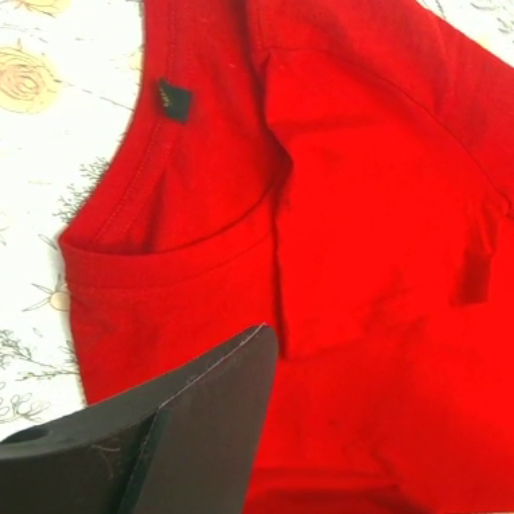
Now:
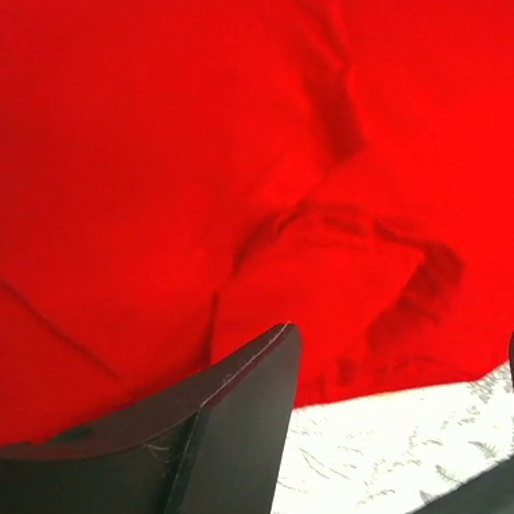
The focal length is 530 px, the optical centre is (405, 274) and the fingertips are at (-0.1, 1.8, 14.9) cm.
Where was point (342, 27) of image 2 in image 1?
[500, 234]
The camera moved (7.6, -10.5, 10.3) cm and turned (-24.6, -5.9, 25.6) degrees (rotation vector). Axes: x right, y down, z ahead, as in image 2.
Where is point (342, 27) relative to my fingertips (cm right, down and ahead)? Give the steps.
Same point in image 1: (500, 234)
Lens distortion: small
With the camera's turn undone = (500, 234) rotated by (24.6, 5.9, -25.6) degrees = (488, -76)
Disparity in x = 488 - 342 = 146 px
Pixels from centre = 488 - 405 = 83 px
Depth = (focal length * move right - pixels from centre * move ahead) / disparity = (530 * 7.6 - 83 * 10.3) / 146 = (4028 - 854.9) / 146 = 3173.1 / 146 = 21.7 cm
Right of the camera = (x - centre x) * depth / focal length = (342 - 405) * 21.7 / 530 = -2.6 cm
Down from the camera = (y - centre y) * depth / focal length = (27 - 274) * 21.7 / 530 = -10.1 cm
Offset = (right, down, depth) - fingertips = (-2.6, -10.1, 21.7) - (-0.1, 1.8, 14.9) = (-2.5, -11.9, 6.8) cm
Would the fingertips close on that exact spot? no
